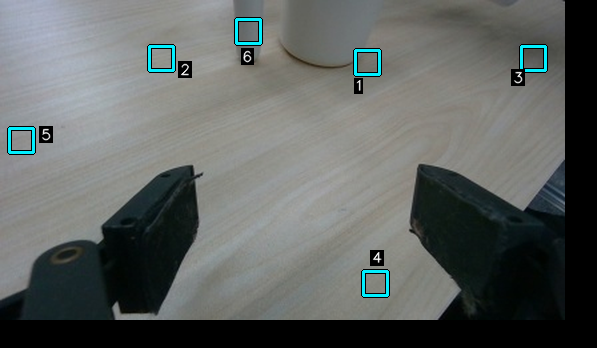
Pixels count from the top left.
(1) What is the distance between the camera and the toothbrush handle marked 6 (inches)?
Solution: 7.6 inches.
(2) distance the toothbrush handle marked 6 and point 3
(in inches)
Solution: 11.4 inches.
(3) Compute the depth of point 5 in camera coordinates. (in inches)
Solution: 5.6 inches.
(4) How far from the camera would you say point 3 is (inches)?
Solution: 11.3 inches.
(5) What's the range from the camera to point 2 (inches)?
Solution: 8.1 inches.
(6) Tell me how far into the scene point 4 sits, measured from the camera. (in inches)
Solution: 4.7 inches.
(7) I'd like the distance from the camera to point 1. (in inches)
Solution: 9.3 inches.
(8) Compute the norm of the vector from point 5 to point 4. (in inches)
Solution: 7.1 inches.
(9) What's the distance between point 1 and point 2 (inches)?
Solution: 6.3 inches.
